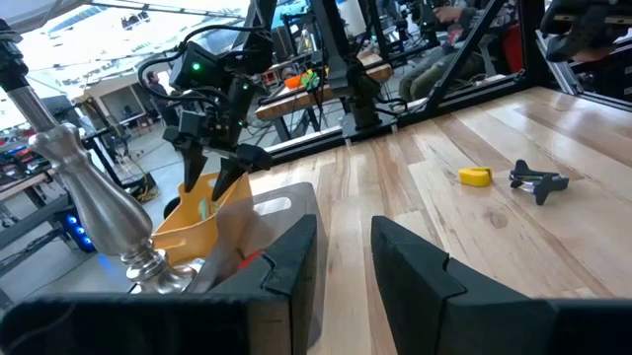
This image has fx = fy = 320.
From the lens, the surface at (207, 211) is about 0.602 m away.
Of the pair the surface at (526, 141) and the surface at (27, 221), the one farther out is the surface at (27, 221).
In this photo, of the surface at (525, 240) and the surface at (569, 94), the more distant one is the surface at (569, 94).
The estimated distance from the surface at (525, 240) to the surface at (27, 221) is 3.825 m.
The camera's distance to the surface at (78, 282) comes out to 2.622 m.
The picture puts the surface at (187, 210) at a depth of 0.599 m.
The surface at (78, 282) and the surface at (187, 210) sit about 2.784 m from each other.
